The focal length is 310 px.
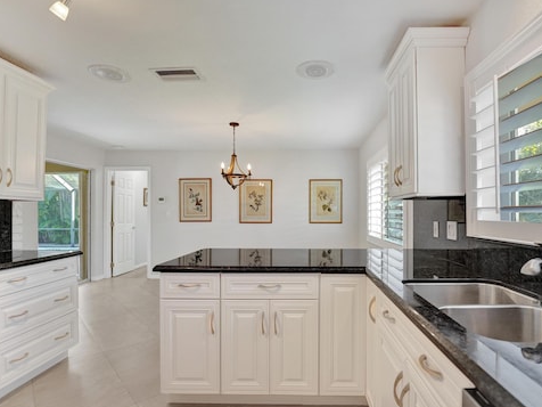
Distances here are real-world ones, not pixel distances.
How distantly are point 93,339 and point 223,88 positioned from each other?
2781 mm

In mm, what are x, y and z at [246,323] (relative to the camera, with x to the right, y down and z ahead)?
(-142, 747, 1928)

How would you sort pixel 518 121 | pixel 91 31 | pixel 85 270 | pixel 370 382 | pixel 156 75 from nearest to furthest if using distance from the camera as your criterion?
pixel 518 121
pixel 370 382
pixel 91 31
pixel 156 75
pixel 85 270

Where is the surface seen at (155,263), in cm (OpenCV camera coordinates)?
(-209, 113, 593)

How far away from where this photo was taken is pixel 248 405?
1992 mm

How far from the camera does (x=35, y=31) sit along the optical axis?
2209mm

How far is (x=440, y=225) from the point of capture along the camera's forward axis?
2158 millimetres

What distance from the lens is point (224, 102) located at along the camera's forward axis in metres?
3.35

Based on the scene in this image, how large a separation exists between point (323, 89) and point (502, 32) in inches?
62.8

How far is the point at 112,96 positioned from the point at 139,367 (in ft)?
8.44

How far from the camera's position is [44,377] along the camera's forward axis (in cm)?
252

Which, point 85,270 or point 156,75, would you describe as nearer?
point 156,75

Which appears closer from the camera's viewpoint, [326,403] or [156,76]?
[326,403]

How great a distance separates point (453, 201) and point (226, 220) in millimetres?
4508

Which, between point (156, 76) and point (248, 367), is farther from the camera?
point (156, 76)

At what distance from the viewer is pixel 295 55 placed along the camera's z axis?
2318 millimetres

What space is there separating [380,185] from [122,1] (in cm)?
343

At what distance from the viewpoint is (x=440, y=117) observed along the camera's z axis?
1.75 meters

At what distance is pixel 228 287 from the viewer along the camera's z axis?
1.94m

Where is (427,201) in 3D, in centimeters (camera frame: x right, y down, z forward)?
(121, -2, 226)

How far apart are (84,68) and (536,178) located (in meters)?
3.20

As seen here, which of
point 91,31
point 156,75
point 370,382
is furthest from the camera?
point 156,75

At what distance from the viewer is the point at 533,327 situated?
3.42ft
